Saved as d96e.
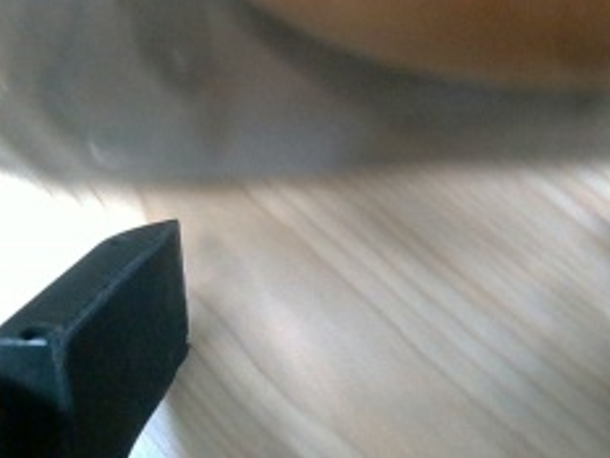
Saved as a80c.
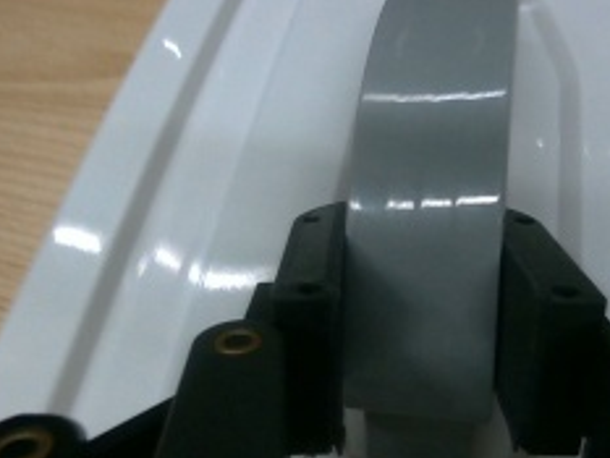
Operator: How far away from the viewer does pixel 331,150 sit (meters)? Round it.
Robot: roughly 0.14m
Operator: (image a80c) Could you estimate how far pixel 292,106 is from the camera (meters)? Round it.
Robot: roughly 0.15m
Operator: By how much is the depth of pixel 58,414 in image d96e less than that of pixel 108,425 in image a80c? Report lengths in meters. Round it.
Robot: 0.05m
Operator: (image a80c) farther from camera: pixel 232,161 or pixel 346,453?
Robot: pixel 232,161
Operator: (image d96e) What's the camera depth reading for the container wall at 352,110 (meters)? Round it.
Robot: roughly 0.13m
